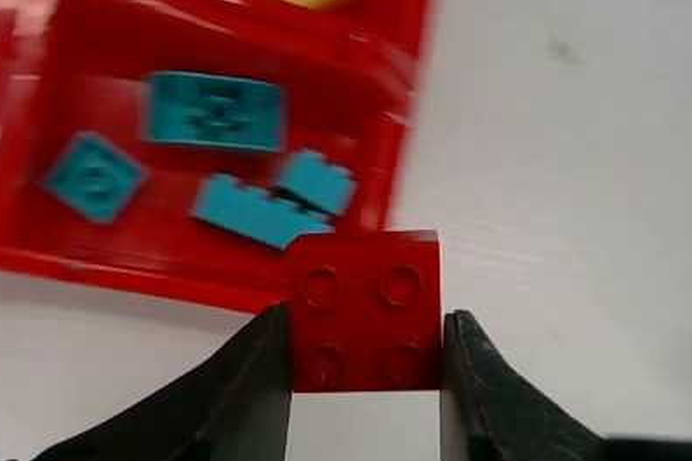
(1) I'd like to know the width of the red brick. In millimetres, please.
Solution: 30 millimeters.
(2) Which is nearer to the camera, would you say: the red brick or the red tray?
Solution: The red brick.
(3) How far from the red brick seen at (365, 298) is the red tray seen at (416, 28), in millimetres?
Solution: 230 millimeters.
